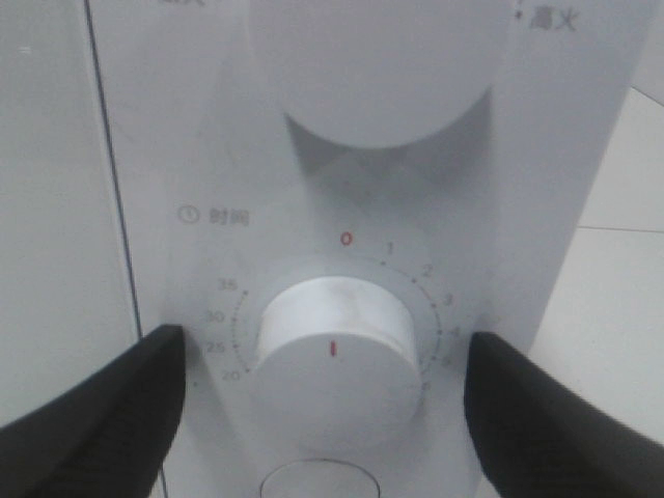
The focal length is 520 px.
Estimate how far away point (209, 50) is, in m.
0.089
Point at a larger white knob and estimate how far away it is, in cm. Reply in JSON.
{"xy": [372, 73], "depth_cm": 7.6}
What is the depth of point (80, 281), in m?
0.116
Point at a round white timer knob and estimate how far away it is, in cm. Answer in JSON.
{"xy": [338, 357], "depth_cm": 10.5}
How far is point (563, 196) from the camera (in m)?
0.104
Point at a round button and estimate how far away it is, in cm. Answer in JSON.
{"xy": [316, 483], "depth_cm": 15.2}
